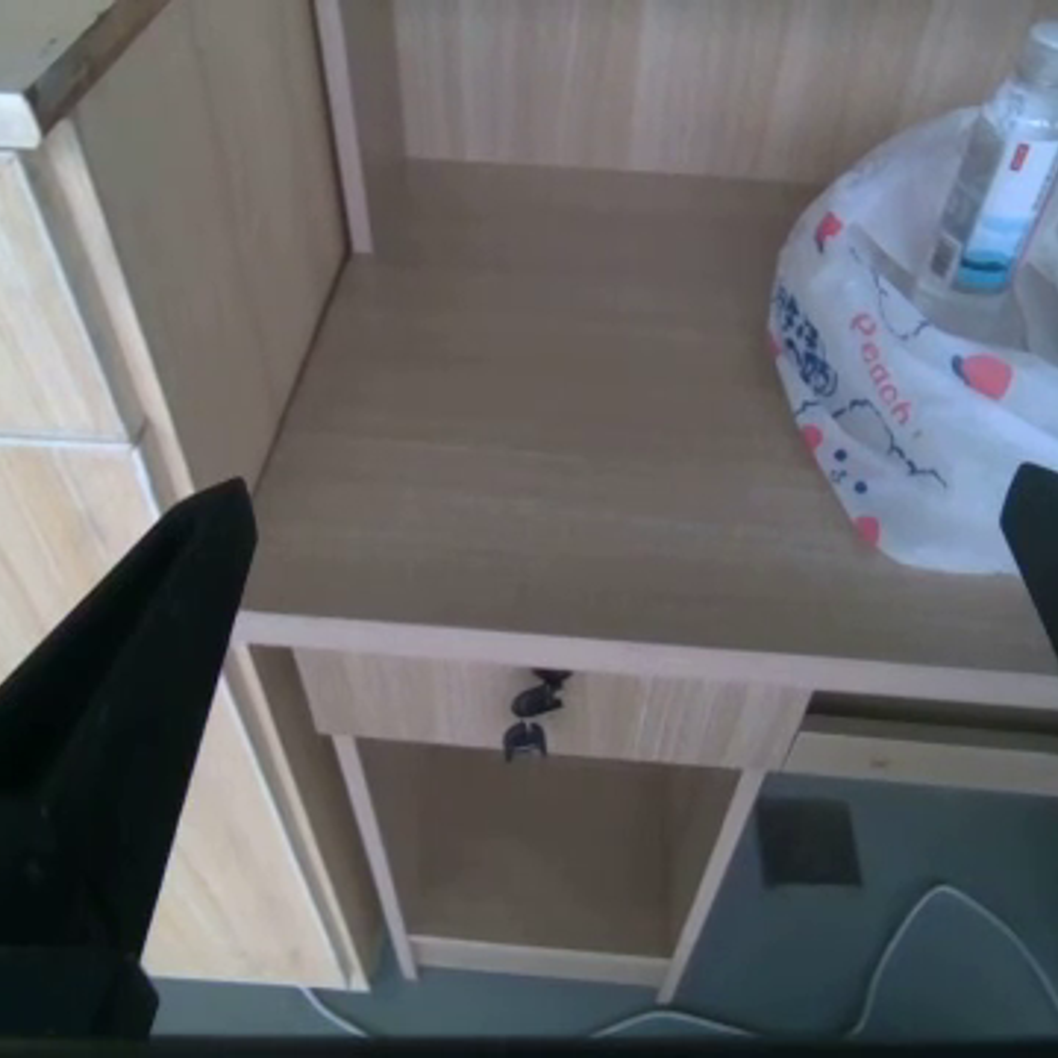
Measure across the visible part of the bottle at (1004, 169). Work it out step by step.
Physical span ≈ 5.0 cm
Opposite edges: (965, 152), (1048, 189)
Span in the image = √((1048 − 965)² + (189 − 152)²) = 91 px
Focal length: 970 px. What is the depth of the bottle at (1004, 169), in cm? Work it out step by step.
Depth = focal length × physical span / span in the image = 970 × 5.0 / 91 = 53.3 cm
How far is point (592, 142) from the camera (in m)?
0.721
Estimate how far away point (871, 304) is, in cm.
49.5
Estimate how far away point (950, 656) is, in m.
0.471
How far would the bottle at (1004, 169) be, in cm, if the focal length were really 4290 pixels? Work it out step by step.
Depth = focal length × physical span / span in the image = 4290 × 5.0 / 91 = 235.7 cm
